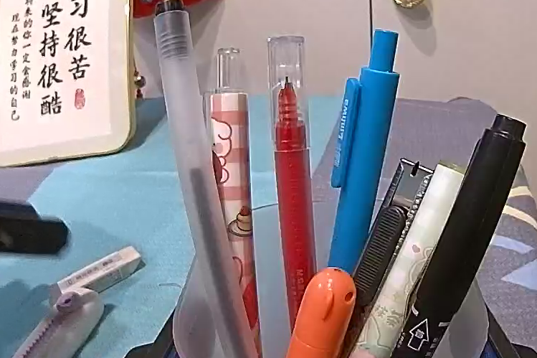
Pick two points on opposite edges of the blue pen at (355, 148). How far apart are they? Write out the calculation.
Actual size ≈ 1.2 cm
Edge pixels: (337, 145), (384, 154)
Size in the image = sqrt((384 - 337)^2 + (154 - 145)^2) = 48 px
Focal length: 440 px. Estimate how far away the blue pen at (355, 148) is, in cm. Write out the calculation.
Depth = focal length * actual size / size in the image = 440 * 1.2 / 48 = 11.0 cm
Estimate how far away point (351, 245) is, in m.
0.119
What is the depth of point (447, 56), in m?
0.599
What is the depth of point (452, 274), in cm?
9.3
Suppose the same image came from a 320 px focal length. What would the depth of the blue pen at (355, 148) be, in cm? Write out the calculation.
Depth = focal length * actual size / size in the image = 320 * 1.2 / 48 = 8.0 cm
